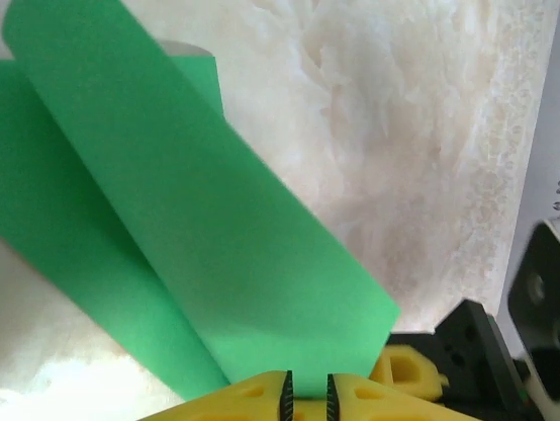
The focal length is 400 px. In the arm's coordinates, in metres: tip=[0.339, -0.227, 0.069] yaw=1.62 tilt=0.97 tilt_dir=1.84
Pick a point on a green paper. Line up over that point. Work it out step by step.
Green paper: at (270, 290)
Spot straight below the gripper: (218, 350)
Error right in the image ≈ 0.007 m
Error up in the image ≈ 0.020 m
Image right, in the arm's axes = (cos(yaw), sin(yaw)) = (cos(1.62), sin(1.62)) = (-0.049, 0.999)
Image up, in the arm's axes = (-sin(yaw), cos(yaw)) = (-0.999, -0.049)
Move = error right * image right + error up * image up = 0.007 * (-0.049, 0.999) + 0.020 * (-0.999, -0.049) = (-0.020, 0.006) m
Target = tip + move = (0.339, -0.227) + (-0.020, 0.006) = (0.319, -0.221) m
Length of the move = sqrt((-0.020)^2 + 0.006^2) = 0.021 m
Lined up before the move (within 0.02 m)? 0.021 >= 0.02, so no
